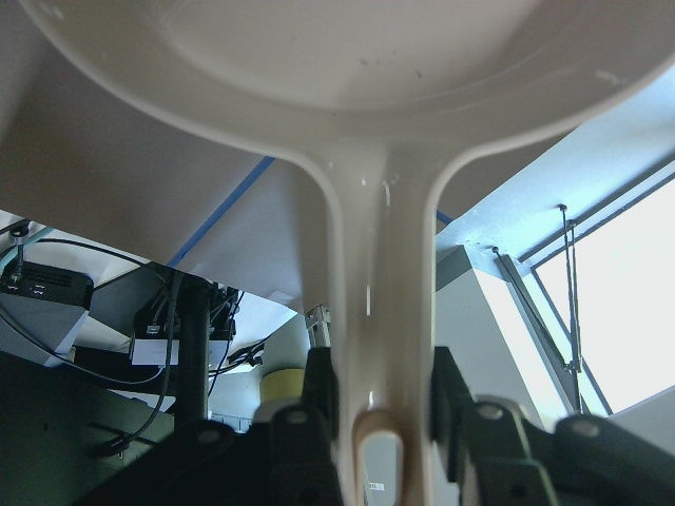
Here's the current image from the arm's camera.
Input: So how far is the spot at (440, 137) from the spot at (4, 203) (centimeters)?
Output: 46.2 cm
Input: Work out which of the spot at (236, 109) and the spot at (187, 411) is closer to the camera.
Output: the spot at (236, 109)
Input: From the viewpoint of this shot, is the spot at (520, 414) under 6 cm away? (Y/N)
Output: N
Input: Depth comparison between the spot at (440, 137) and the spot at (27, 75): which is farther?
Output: the spot at (27, 75)
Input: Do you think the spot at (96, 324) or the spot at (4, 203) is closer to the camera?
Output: the spot at (4, 203)
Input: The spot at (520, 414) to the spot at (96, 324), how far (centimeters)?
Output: 74.4 cm
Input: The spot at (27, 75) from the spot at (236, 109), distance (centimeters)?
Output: 30.2 cm
